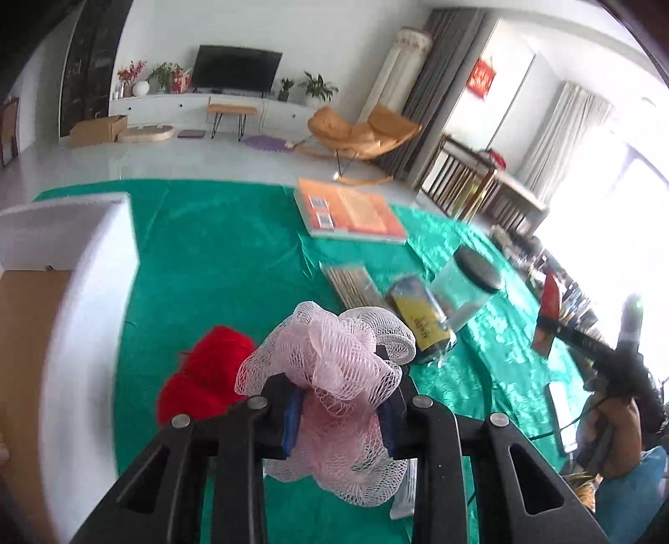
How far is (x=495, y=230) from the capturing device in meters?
0.963

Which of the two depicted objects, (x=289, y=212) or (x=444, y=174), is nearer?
(x=289, y=212)

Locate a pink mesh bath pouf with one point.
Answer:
[334, 368]

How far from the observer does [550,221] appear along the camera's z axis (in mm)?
2270

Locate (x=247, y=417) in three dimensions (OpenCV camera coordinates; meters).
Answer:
(-0.027, 0.039, 0.067)

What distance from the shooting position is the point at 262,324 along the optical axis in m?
0.286

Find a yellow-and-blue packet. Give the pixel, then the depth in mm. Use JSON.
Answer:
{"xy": [417, 320], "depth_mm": 313}

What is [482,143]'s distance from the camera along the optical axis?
7.435 feet

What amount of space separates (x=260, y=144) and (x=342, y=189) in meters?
2.018

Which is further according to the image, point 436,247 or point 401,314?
point 436,247

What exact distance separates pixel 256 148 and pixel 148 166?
38.65 inches

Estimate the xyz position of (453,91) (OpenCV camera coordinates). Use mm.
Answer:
(1125, -1922, 1789)

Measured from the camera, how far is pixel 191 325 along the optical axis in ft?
0.819

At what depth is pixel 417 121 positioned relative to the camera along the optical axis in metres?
2.171

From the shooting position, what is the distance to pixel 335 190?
20.74 inches

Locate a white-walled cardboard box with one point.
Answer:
(84, 301)

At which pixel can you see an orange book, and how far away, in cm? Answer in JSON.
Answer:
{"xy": [348, 211], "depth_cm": 48.6}

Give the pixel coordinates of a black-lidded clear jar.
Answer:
[463,289]

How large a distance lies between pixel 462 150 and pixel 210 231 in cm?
251.9

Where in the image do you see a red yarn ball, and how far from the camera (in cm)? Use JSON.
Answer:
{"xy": [207, 372], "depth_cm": 17.4}

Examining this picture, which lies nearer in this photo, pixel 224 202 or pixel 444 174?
pixel 224 202

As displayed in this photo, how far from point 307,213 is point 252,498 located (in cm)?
44.4

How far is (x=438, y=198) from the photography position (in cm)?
235.1
